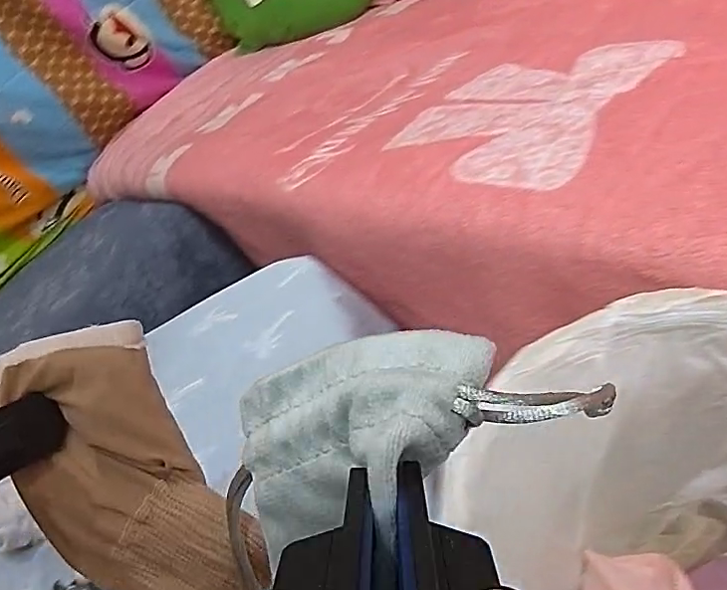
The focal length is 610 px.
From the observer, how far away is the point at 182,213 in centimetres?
88.2

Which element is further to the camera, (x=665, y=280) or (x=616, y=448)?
(x=616, y=448)

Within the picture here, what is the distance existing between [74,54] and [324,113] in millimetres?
627

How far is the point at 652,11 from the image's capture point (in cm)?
59.3

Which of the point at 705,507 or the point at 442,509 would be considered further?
the point at 705,507

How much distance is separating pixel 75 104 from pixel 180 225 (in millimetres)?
435

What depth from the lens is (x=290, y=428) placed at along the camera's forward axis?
0.137 metres

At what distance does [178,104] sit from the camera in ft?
3.676

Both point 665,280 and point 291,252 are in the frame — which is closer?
point 665,280

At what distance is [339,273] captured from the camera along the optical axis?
613mm

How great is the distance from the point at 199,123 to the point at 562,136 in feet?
2.284

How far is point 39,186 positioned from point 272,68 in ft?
1.613

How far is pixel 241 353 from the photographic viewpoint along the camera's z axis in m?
0.498

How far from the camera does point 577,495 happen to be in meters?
0.374

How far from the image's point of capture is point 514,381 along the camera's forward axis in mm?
324

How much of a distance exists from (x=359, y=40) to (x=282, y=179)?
1.496ft

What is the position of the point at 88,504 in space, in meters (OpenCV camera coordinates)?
(-0.084, 0.062, 0.166)

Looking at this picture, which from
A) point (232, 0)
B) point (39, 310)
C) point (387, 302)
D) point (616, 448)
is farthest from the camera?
point (232, 0)

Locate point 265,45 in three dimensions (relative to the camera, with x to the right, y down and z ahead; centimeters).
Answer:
(-21.3, -54.0, 124.6)

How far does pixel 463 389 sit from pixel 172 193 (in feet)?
2.713

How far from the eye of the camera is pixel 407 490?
110 mm

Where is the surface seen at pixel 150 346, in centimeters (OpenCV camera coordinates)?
(-20.6, 4.8, 57.3)

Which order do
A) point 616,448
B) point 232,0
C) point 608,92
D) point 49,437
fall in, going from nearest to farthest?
point 49,437 → point 616,448 → point 608,92 → point 232,0
